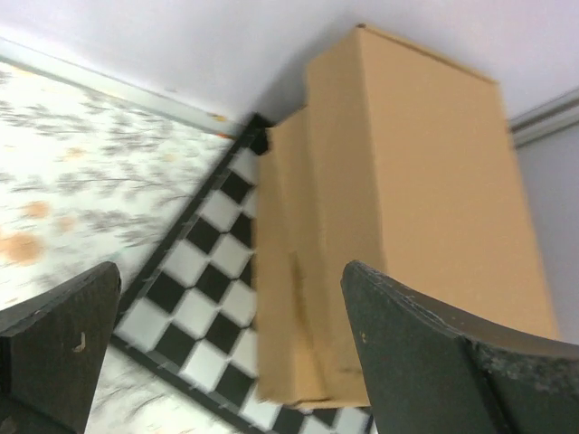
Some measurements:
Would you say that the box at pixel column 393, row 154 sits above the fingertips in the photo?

yes

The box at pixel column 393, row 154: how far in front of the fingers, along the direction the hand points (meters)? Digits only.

0.140

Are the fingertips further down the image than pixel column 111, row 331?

no

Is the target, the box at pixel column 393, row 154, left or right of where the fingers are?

right

